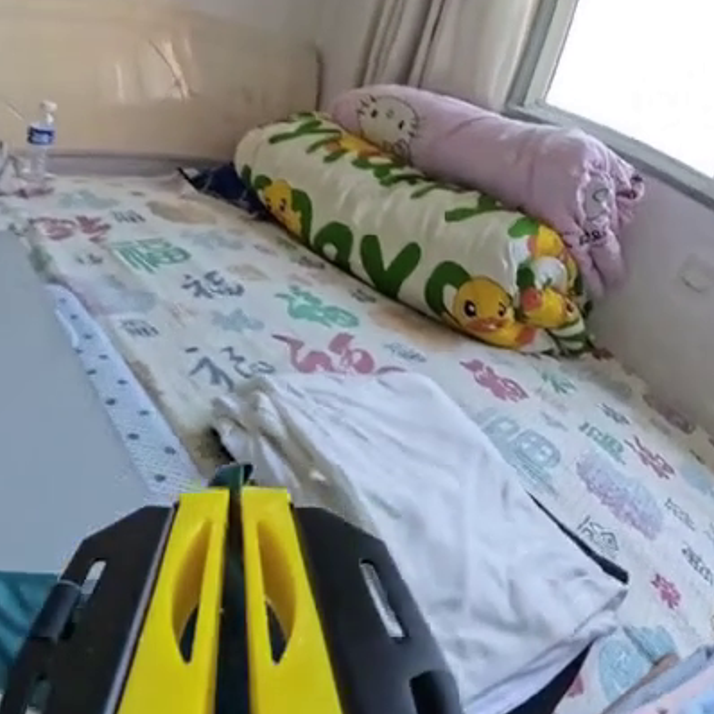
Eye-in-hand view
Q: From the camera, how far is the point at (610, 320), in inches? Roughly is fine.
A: The distance between the lens and the point at (610, 320) is 54in.
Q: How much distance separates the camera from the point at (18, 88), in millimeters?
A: Along the camera's viewing axis, the point at (18, 88) is 1237mm out.
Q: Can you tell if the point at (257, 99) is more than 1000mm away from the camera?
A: yep
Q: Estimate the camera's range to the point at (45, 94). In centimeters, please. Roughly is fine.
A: Seen from the camera, the point at (45, 94) lies at a depth of 131cm.
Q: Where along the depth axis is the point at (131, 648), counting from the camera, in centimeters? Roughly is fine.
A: Relative to the camera, the point at (131, 648) sits at a depth of 6cm.
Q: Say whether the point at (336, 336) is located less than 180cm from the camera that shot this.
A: yep
